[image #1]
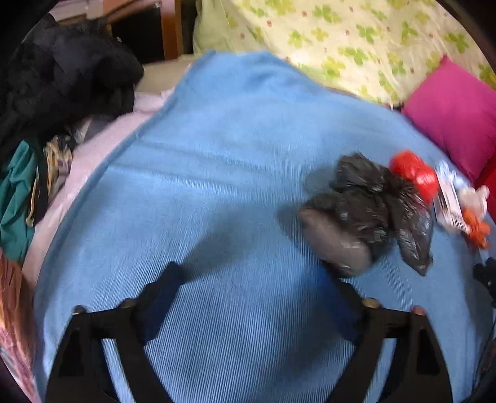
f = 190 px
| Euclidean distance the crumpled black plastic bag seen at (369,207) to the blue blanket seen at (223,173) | 0.12 m. |
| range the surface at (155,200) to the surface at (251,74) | 0.36 m. |
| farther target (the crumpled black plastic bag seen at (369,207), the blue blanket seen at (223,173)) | The blue blanket. |
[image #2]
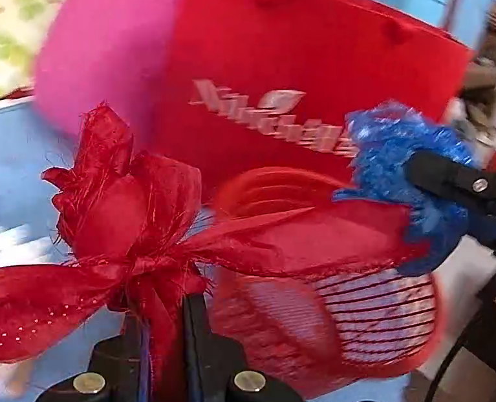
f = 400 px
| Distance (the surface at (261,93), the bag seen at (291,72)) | 0.04 m. |
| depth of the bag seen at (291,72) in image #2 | 0.39 m. |
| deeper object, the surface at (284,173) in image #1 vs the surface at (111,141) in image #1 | The surface at (111,141) in image #1. |
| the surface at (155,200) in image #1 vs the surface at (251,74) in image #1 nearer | The surface at (155,200) in image #1. |
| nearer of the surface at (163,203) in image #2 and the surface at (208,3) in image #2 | The surface at (163,203) in image #2. |
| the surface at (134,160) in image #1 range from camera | 0.19 m. |
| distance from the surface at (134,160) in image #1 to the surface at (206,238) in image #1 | 0.15 m. |
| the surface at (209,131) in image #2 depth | 0.47 m. |
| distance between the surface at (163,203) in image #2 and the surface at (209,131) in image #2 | 0.35 m. |
